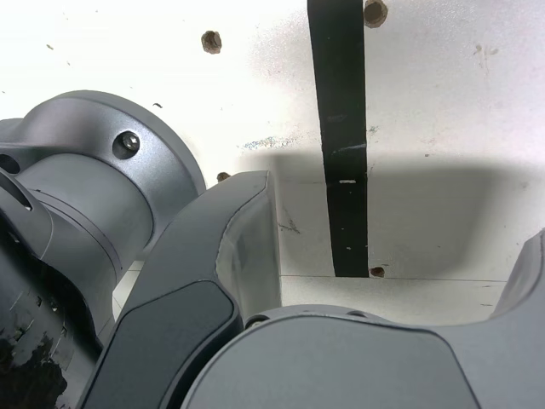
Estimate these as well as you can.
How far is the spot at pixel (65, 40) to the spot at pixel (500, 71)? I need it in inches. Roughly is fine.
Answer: 7
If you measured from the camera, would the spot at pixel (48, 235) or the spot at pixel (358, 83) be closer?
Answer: spot at pixel (48, 235)
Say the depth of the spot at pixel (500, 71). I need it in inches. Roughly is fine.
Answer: 5
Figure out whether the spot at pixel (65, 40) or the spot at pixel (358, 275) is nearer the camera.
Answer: spot at pixel (65, 40)
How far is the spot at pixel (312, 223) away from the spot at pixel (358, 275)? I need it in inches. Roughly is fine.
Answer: 2
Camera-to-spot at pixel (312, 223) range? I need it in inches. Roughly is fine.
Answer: 7
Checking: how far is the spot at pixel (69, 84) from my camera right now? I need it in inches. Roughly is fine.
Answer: 6
